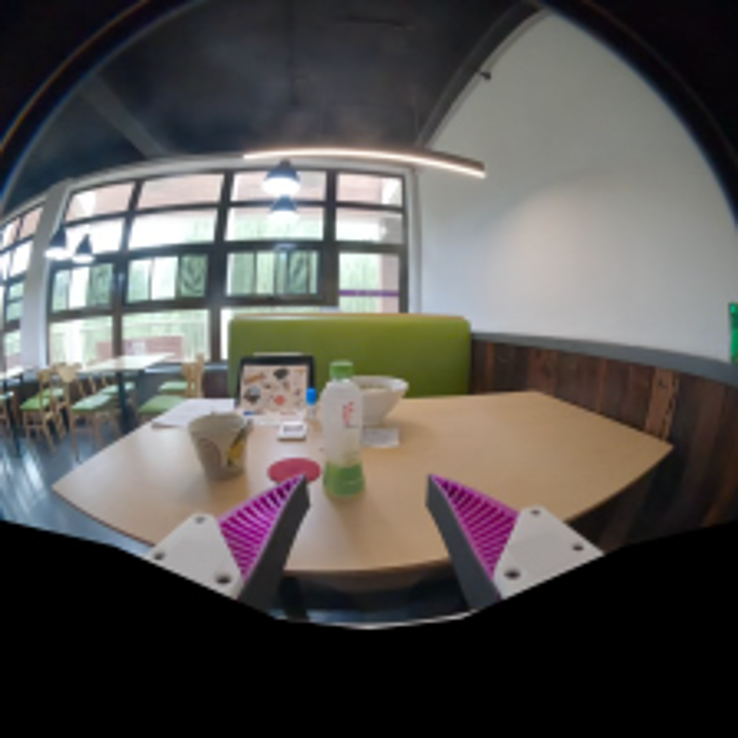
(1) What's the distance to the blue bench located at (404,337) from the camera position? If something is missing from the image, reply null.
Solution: null
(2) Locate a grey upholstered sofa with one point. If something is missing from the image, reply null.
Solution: null
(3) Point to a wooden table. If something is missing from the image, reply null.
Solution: (495,446)
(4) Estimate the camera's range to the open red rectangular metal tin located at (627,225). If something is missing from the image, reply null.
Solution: null
